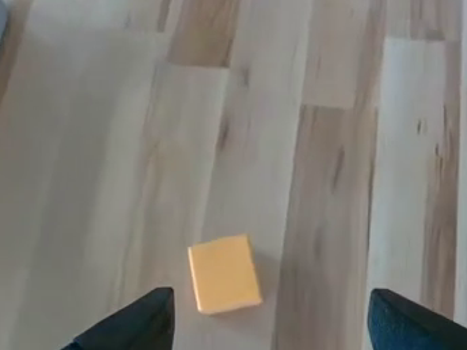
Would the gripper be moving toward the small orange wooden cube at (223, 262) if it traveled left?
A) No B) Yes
B
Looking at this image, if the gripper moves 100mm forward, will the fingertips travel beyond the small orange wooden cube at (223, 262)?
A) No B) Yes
B
